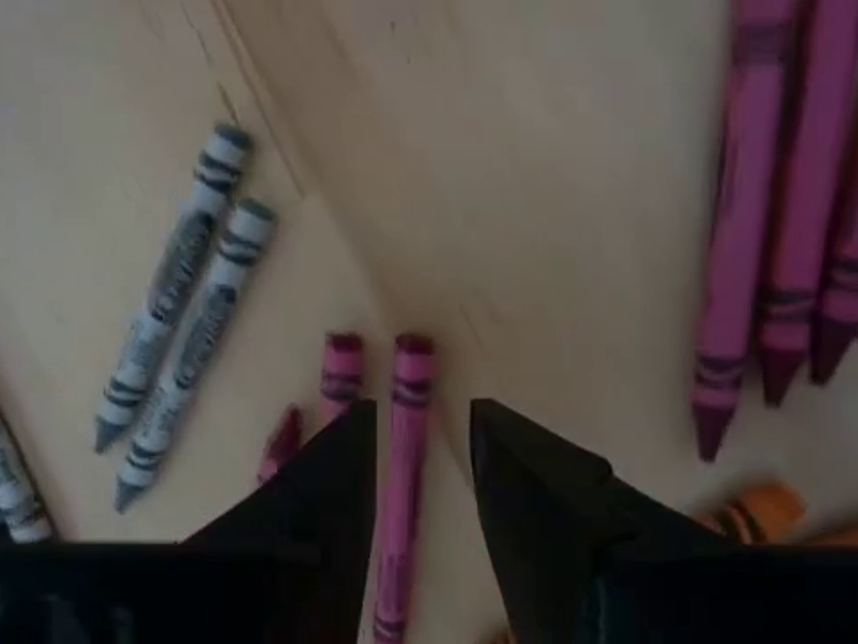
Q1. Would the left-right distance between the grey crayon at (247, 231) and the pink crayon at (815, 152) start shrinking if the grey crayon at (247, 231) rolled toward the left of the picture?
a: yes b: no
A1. b

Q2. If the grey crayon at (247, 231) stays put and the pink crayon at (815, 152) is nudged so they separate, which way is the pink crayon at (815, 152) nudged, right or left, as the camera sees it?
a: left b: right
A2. b

